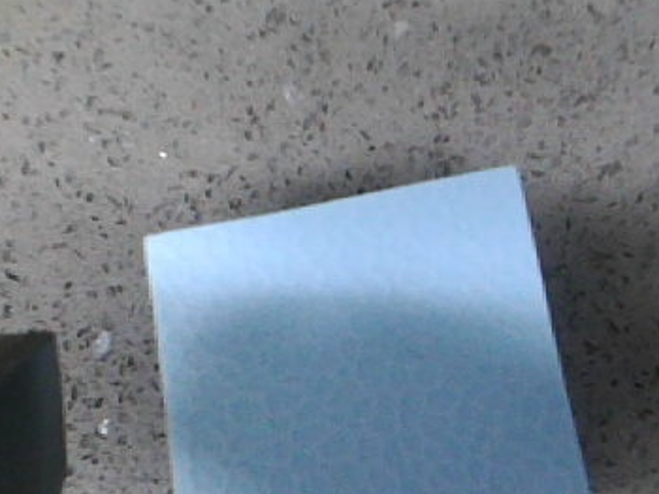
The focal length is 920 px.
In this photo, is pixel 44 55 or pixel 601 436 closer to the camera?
pixel 601 436

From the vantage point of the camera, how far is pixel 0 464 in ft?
0.306

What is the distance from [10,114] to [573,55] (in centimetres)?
13.0

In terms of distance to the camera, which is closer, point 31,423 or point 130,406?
point 31,423

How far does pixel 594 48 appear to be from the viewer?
0.667 feet

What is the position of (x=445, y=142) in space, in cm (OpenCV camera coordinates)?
(2.6, -2.3, 20.4)

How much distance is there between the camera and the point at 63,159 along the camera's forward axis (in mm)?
214

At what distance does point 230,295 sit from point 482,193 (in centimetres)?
4.2

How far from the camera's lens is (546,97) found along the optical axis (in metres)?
0.203

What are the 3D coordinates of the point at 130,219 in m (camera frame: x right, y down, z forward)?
(-0.045, -0.006, 0.211)

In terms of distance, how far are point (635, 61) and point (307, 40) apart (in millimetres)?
74

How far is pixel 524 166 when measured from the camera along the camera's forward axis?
20.2 centimetres

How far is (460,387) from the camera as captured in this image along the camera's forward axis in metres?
0.138

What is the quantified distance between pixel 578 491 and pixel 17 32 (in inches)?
6.43

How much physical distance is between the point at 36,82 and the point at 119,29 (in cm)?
2.3

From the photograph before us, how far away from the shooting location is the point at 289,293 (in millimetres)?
143

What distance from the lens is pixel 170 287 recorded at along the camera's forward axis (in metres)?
0.146

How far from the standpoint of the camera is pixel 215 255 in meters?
0.146

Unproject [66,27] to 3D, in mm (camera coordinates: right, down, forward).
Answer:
(-62, -52, 219)

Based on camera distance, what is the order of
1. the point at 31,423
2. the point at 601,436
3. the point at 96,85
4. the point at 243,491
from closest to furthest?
the point at 31,423, the point at 243,491, the point at 601,436, the point at 96,85

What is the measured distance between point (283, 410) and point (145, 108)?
9.9cm

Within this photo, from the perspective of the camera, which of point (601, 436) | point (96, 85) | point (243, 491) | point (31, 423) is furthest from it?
point (96, 85)

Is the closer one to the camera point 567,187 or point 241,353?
point 241,353
